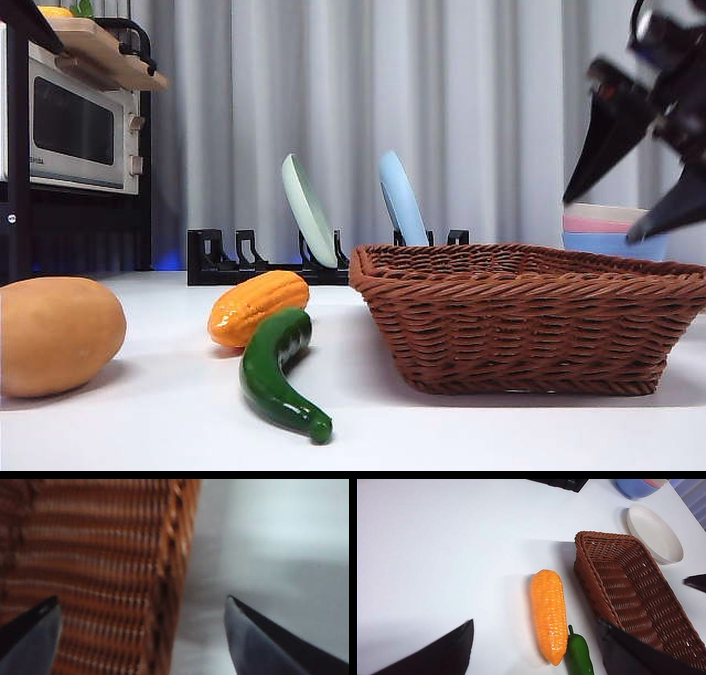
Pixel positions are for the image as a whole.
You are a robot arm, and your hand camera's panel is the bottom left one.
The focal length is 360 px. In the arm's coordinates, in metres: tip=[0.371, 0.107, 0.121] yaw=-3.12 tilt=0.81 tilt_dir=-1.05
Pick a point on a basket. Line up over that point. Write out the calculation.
Basket: at (89, 530)
Spot straight below the gripper: (214, 625)
Offset right in the image ~ -0.084 m
Offset up in the image ~ 0.068 m
Image right, in the arm's axes = (cos(yaw), sin(yaw)) = (cos(-3.12), sin(-3.12)) = (-1.000, -0.022)
Image up, in the arm's axes = (-sin(yaw), cos(yaw)) = (0.022, -1.000)
Move = offset right * image right + offset up * image up = -0.084 * (-1.000, -0.022) + 0.068 * (0.022, -1.000) = (0.085, -0.066) m
New position = tip + move = (0.371, 0.107) + (0.085, -0.066) = (0.456, 0.041) m
Distance to move = sqrt(0.085**2 + (-0.066)**2) = 0.108 m
Lined up before moving (within 0.02 m)? 0.108 >= 0.02, so no
